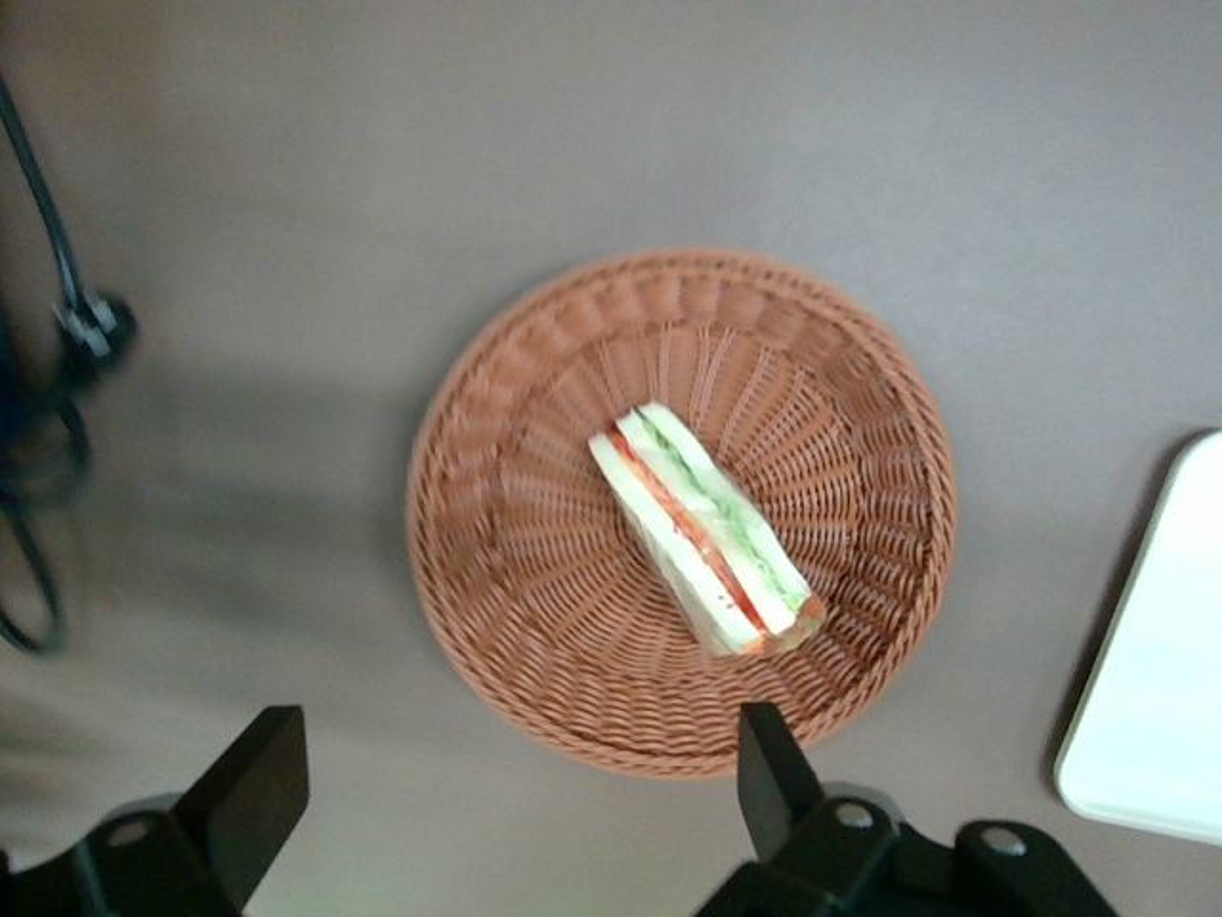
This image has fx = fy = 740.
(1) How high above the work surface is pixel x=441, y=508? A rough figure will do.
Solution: 5 cm.
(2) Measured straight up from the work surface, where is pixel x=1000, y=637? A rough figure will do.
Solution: 0 cm.
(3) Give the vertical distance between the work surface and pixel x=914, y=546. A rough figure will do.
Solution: 4 cm.
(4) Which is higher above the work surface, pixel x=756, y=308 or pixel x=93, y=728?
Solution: Pixel x=756, y=308.
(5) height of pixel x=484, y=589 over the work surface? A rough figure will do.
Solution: 3 cm.
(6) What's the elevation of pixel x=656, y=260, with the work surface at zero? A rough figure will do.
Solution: 5 cm.
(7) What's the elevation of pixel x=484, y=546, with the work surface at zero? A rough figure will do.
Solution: 2 cm.
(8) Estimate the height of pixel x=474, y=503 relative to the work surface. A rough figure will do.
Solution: 2 cm.
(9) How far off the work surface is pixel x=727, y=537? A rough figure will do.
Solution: 11 cm.
